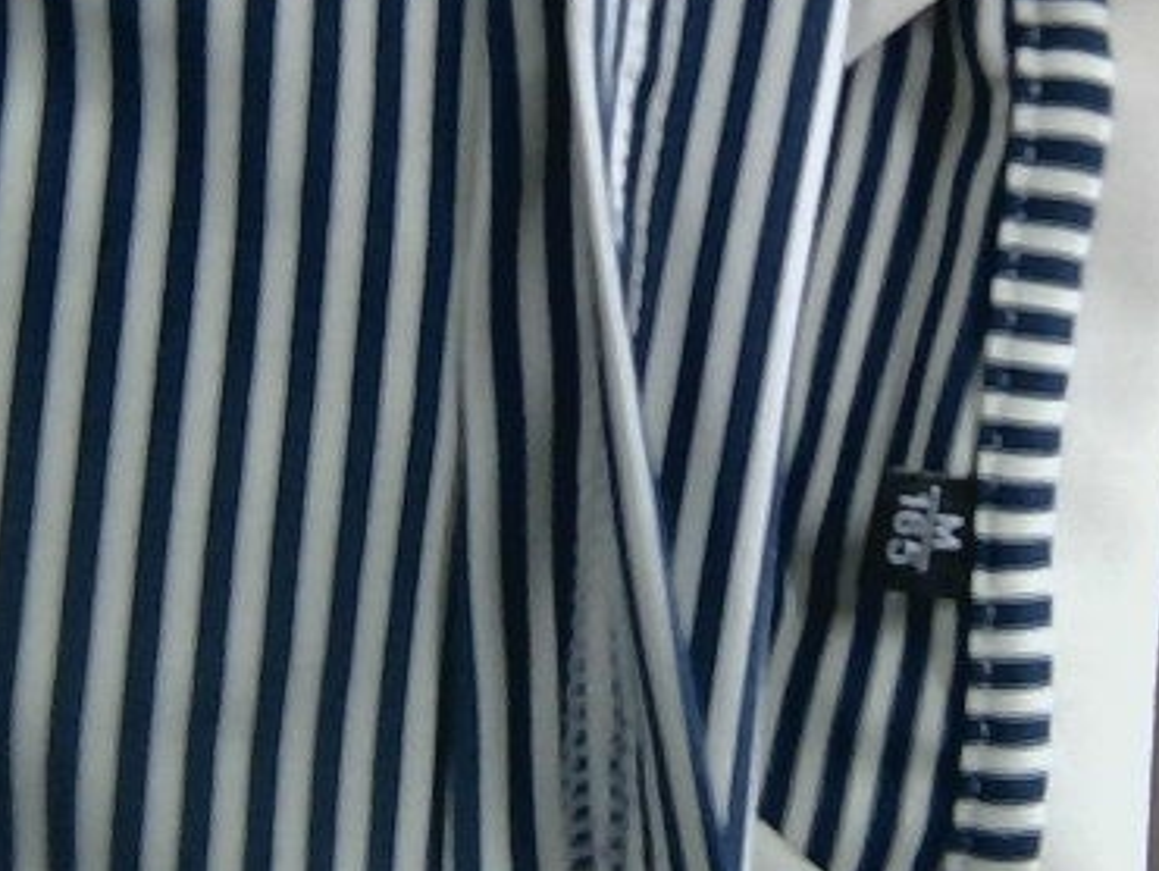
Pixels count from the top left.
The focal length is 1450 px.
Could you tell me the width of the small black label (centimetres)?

1.1 cm

